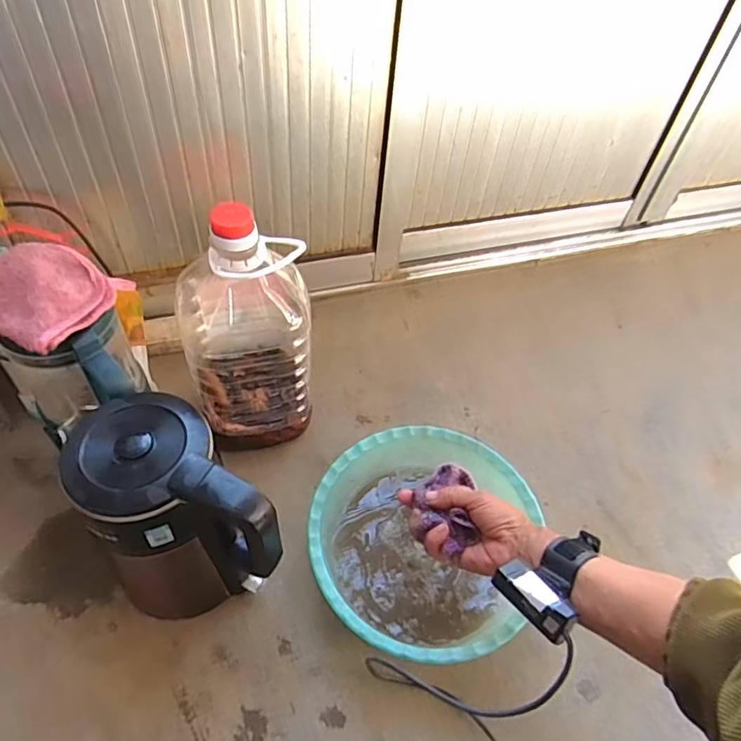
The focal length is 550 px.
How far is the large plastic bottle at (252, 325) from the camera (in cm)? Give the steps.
Endpoints: (244, 203), (242, 448)
Real size ≈ 30.9 cm
Apparent size = √((244 − 242)² + (448 − 203)²) = 245 px
Depth = focal length × real size / apparent size = 550 × 30.9 / 245 = 69.4 cm
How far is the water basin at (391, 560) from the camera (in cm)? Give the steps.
Endpoints: (425, 425), (425, 664)
Real size ≈ 29.2 cm
Apparent size = 664 − 425 = 239 px
Depth = focal length × real size / apparent size = 550 × 29.2 / 239 = 67.2 cm
